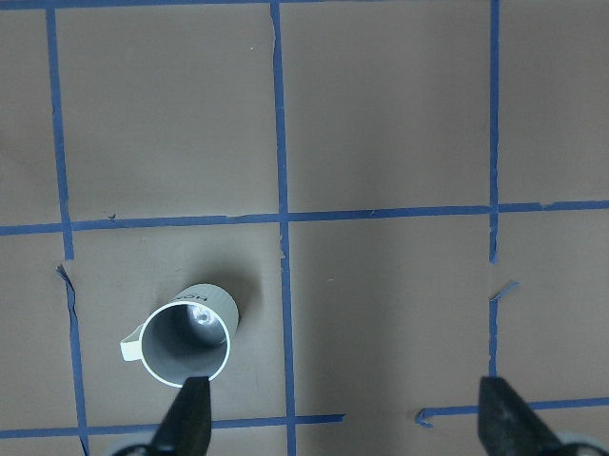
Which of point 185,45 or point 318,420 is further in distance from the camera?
point 318,420

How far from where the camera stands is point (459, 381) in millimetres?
520

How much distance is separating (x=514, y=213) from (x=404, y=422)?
276 mm

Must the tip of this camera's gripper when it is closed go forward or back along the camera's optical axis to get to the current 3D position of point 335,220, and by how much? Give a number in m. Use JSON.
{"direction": "forward", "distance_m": 0.338}

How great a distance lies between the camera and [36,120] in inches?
18.71

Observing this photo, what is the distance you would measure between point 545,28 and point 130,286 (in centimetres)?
54.6

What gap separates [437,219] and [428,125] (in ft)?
0.349

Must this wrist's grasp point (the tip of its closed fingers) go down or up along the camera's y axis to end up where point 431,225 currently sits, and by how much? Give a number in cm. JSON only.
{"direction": "up", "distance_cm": 6.2}

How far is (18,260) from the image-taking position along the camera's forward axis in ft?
1.598

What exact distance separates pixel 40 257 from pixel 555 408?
62.2 cm

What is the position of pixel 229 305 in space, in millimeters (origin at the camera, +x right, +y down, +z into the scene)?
(-81, 80, 466)

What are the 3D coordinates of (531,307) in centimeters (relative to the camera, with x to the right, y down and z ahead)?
(26.2, 9.1, 51.6)

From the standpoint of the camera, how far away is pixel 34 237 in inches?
19.12

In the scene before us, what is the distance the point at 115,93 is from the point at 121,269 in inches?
7.58

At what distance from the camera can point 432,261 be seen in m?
0.507

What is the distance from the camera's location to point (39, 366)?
49.8 cm

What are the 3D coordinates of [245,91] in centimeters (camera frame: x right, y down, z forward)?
(-6.7, -15.1, 48.2)

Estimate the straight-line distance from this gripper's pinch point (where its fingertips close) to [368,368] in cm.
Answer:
37.3

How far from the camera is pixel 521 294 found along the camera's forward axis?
51.4 cm

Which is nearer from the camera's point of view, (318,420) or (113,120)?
(113,120)

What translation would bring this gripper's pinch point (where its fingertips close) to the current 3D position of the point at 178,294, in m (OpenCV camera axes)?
(-0.149, 0.012, 0.308)

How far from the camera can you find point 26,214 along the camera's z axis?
483mm

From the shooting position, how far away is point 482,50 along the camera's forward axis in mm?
489

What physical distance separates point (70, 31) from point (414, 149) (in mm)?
392
